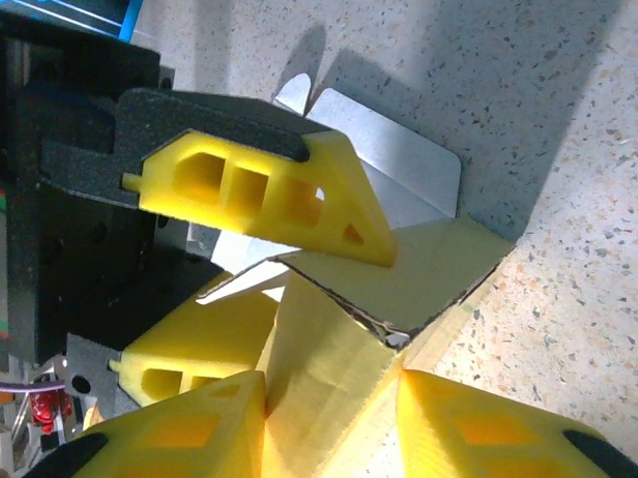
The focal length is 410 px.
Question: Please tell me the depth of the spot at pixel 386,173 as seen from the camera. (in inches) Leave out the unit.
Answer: 9.0

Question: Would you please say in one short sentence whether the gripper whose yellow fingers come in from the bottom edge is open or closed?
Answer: Its two fingers are apart, so it is at least partly open, with part of the box visible between them.

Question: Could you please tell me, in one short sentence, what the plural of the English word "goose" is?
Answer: The plural of "goose" is "geese".

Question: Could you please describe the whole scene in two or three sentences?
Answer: A small open cardboard box with pale flaps is on or just above a light speckled surface, with yellow gripper fingers around it. Two of the fingers belong to a black mechanism on the left, and two more reach in from the bottom edge. Some clutter, including something red, is visible in the lower-left background.

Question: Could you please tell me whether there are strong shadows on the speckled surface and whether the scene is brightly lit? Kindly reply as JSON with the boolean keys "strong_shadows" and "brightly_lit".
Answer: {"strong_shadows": true, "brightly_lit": true}

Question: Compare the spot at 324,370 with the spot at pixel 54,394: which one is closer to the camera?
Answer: spot at 324,370

